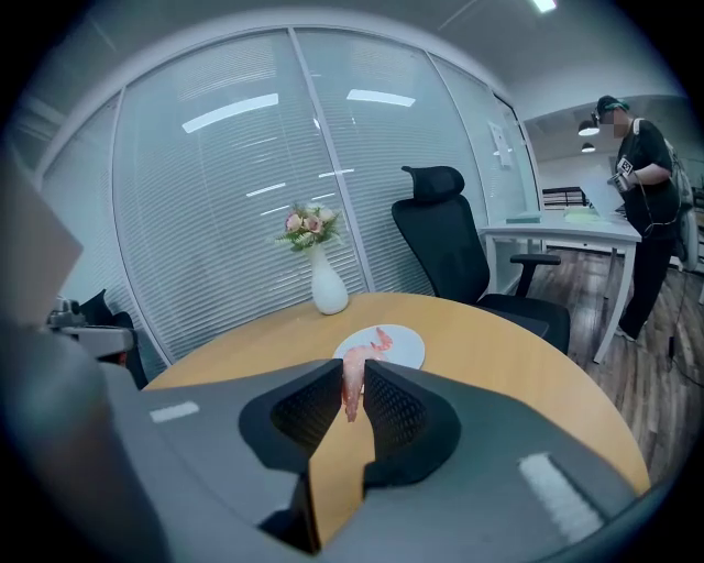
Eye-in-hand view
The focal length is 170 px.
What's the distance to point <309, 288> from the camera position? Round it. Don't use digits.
seventy centimetres

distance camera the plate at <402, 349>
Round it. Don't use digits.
twenty-five centimetres

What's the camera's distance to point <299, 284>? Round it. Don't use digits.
sixty-eight centimetres

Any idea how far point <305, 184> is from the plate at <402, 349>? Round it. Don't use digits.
sixty-eight centimetres

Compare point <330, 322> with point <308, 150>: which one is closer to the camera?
point <330, 322>

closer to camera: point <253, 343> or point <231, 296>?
point <253, 343>

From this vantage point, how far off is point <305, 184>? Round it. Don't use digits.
sixty-two centimetres

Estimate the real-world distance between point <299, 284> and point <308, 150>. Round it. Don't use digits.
fifty-eight centimetres

